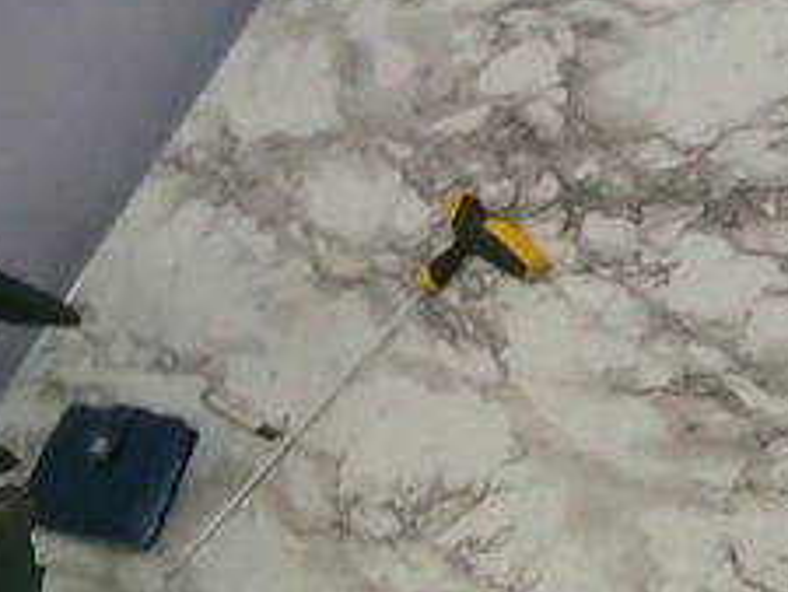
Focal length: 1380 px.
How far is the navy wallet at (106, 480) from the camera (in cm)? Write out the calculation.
Real size ≈ 7.5 cm
Endpoints: (93, 537), (125, 408)
Apparent size = √((125 − 93)² + (537 − 408)²) = 133 px
Depth = focal length × real size / apparent size = 1380 × 7.5 / 133 = 77.8 cm
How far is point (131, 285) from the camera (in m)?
0.87
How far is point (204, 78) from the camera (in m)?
1.01
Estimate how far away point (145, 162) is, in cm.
99.2
